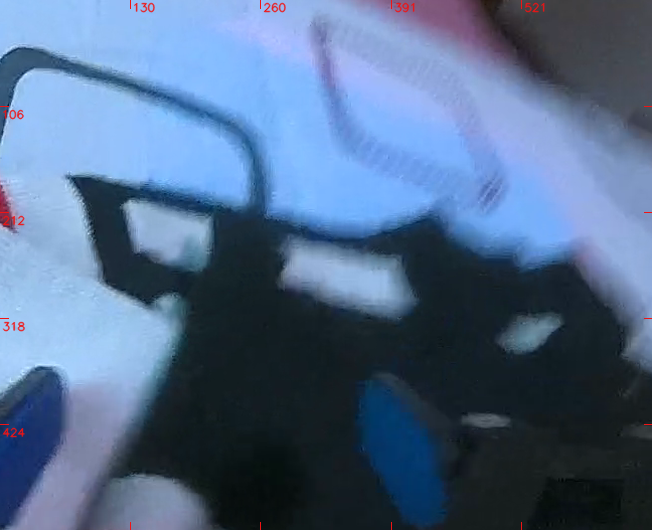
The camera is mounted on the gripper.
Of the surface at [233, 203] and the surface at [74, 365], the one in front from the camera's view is the surface at [74, 365].
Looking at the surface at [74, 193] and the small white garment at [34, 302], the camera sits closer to the small white garment at [34, 302].
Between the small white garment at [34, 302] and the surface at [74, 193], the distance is 52 millimeters.
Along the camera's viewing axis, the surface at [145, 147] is 251 millimeters out.
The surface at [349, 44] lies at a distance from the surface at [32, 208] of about 254 millimeters.
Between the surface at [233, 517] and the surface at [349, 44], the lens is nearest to the surface at [233, 517].
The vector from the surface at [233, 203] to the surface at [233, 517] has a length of 117 millimeters.
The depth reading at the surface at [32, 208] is 194 millimeters.
